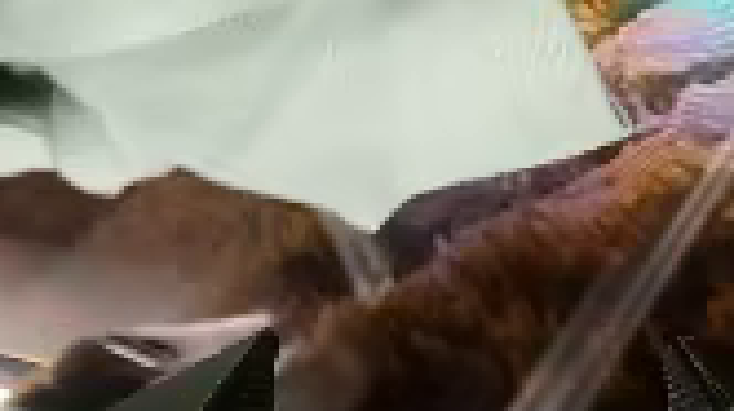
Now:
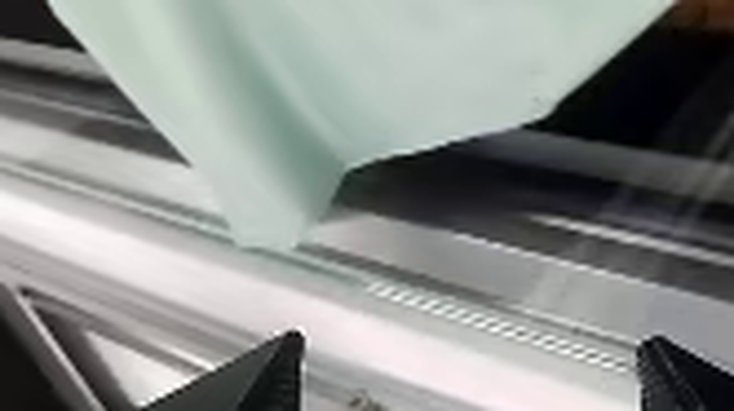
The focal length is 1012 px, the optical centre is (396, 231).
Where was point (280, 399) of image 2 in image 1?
on the gripper
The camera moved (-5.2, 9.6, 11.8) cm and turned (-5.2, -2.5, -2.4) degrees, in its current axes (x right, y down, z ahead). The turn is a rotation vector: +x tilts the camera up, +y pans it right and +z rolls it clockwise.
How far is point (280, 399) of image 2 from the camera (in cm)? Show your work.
In image 1: it moves with the camera, so can't triangulate
Estimated depth ≈ 15.2 cm
